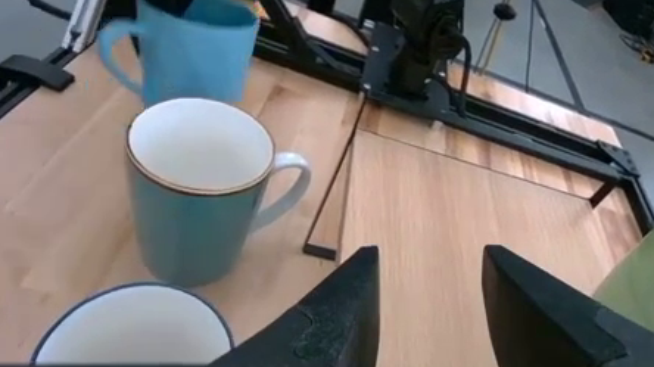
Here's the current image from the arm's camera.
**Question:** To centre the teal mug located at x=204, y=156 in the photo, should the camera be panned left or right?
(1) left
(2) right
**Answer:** (1) left

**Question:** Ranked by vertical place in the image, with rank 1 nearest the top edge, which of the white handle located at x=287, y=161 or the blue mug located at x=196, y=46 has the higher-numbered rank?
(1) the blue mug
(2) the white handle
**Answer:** (2) the white handle

